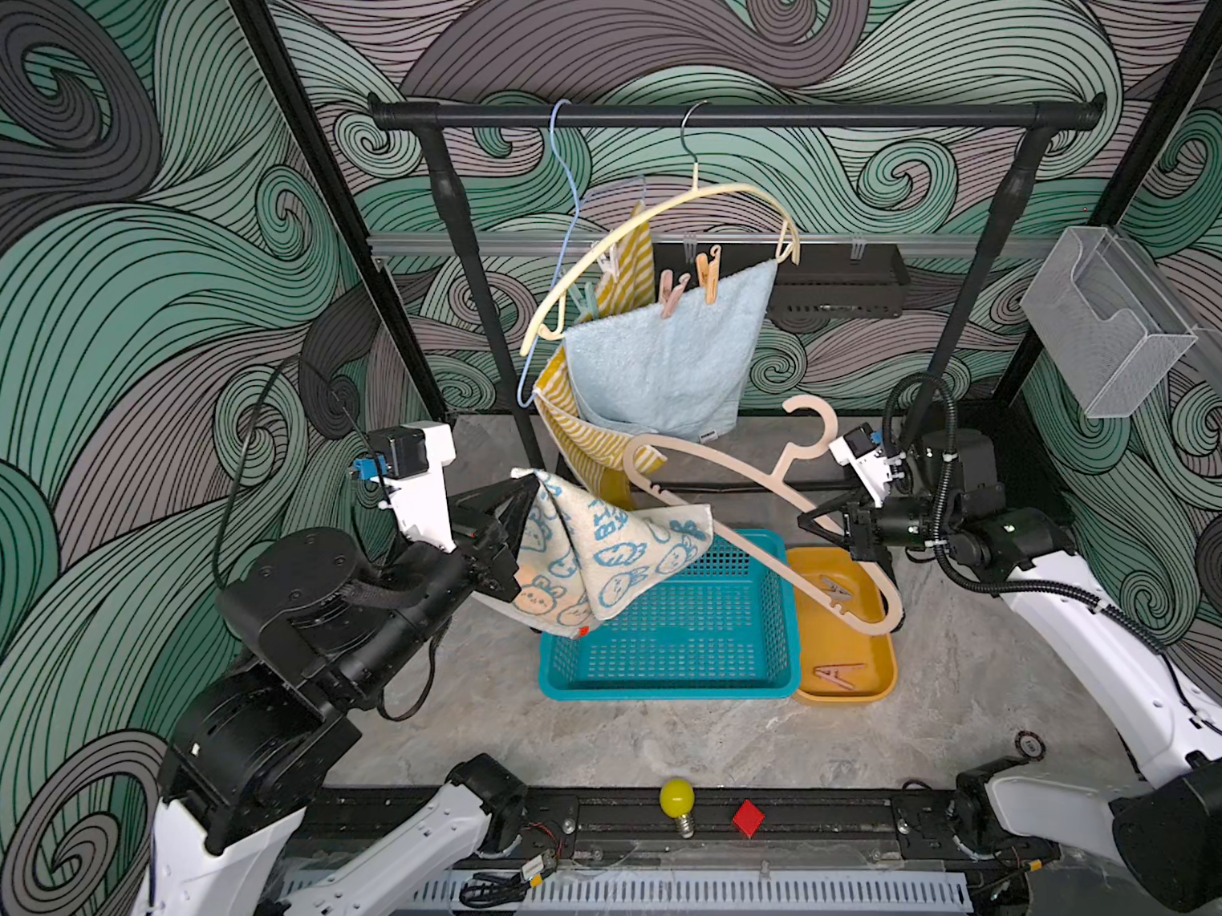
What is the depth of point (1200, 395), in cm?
77.9
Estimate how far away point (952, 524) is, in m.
0.583
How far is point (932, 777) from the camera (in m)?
0.795
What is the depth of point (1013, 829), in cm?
61.6
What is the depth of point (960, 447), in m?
0.573
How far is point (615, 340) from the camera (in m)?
0.640
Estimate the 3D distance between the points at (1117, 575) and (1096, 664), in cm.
59.3
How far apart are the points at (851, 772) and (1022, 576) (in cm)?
43.7
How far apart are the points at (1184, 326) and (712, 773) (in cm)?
86.2
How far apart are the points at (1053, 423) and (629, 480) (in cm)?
81.3
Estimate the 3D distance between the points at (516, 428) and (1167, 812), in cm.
78.5
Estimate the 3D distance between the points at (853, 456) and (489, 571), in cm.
41.4
